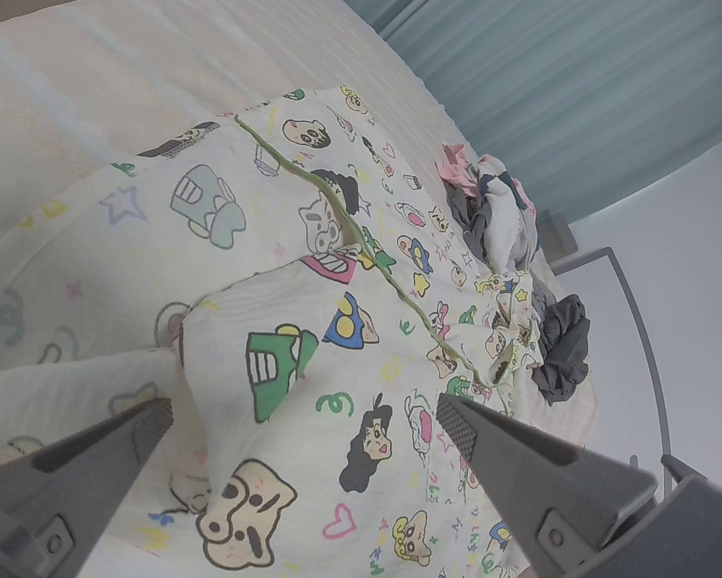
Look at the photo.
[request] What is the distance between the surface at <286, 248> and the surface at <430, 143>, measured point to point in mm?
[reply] 546 millimetres.
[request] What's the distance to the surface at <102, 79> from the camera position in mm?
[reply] 99 millimetres.
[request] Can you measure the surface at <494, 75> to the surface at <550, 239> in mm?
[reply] 1148 millimetres.
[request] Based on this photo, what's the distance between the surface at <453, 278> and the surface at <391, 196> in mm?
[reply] 131 millimetres.
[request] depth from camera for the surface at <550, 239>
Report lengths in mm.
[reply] 1769 millimetres.
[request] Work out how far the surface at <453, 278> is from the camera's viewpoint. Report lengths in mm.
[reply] 361 millimetres.
